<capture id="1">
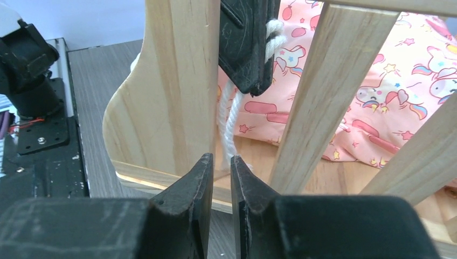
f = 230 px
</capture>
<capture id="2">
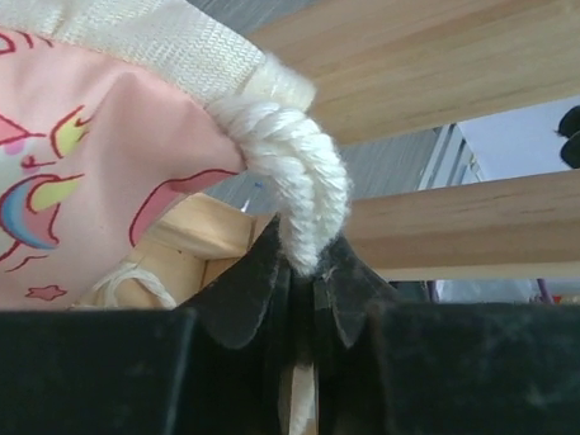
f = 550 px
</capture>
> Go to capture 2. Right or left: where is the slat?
right
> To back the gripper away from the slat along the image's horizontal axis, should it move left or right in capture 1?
left
